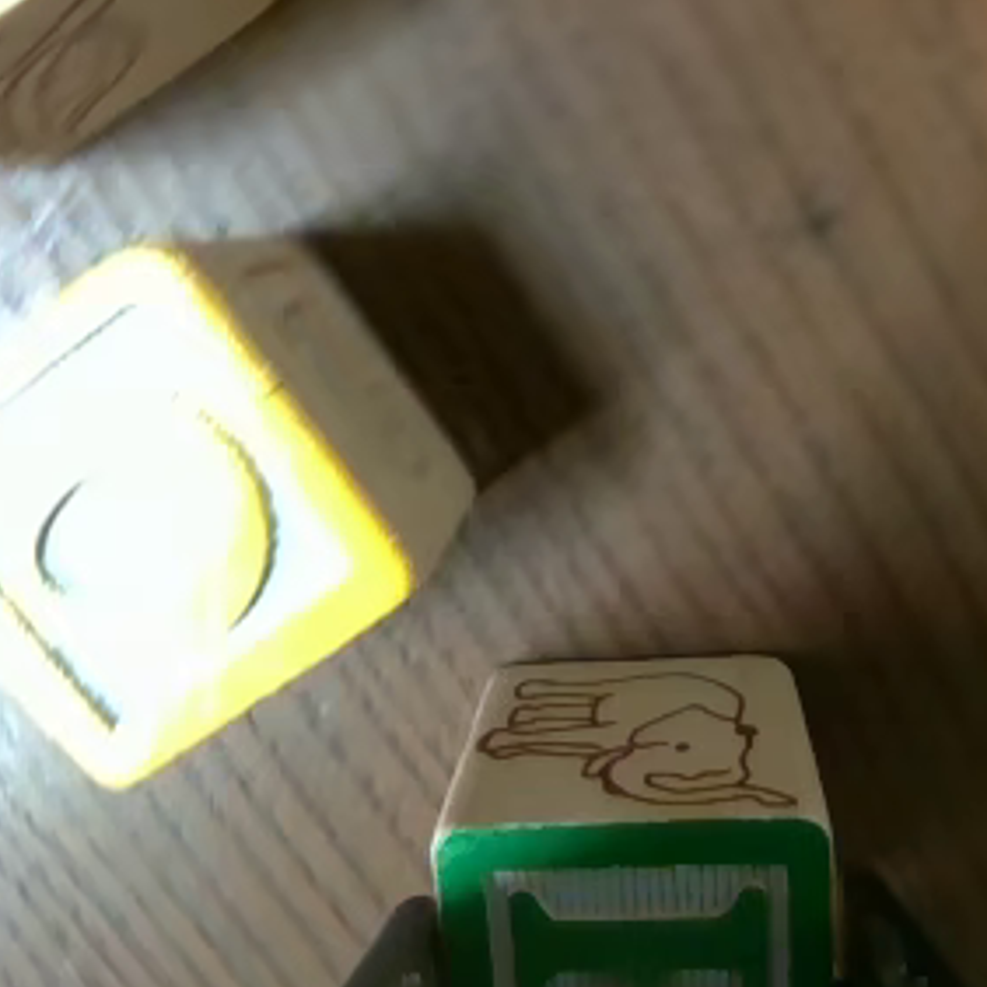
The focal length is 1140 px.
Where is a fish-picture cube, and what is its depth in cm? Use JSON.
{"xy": [631, 838], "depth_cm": 8.2}
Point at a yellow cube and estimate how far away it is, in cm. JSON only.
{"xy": [166, 498], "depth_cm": 7.7}
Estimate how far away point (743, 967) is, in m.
0.08
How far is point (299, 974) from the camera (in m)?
0.12
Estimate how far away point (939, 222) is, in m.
0.10
